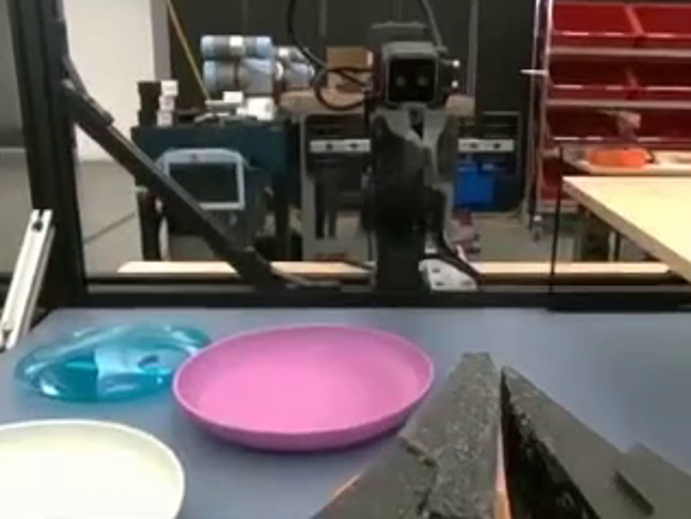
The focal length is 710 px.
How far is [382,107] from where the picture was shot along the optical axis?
0.584m

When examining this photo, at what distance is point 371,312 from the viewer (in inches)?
29.21

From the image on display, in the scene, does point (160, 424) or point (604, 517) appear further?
point (160, 424)

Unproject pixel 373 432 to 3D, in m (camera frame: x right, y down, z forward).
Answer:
(0.020, 0.115, 0.470)

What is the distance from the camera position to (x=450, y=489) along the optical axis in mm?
64

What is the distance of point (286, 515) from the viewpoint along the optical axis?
1.322 feet

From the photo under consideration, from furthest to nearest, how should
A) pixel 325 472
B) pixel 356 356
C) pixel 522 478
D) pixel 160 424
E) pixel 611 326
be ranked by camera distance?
pixel 611 326 → pixel 356 356 → pixel 160 424 → pixel 325 472 → pixel 522 478

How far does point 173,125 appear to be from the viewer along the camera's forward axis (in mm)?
2813

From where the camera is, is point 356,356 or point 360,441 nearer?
point 360,441

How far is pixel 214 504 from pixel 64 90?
47.1 cm

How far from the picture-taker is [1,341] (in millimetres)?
682

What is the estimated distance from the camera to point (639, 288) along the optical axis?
0.742 m

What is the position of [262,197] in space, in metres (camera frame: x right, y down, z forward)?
(-0.332, -0.257, 2.983)

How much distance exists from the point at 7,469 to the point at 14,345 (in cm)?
25.9

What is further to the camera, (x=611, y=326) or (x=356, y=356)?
(x=611, y=326)

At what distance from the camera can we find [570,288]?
74.9cm

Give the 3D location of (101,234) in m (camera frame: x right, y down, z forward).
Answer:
(-1.309, -0.136, 3.992)

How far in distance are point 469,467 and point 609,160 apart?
10.610 ft

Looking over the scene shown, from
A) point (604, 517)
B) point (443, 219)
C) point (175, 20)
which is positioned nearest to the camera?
point (604, 517)

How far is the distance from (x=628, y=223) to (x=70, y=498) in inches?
15.79

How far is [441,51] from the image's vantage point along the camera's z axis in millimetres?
587

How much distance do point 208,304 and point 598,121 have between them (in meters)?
3.725

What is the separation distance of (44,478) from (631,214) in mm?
432
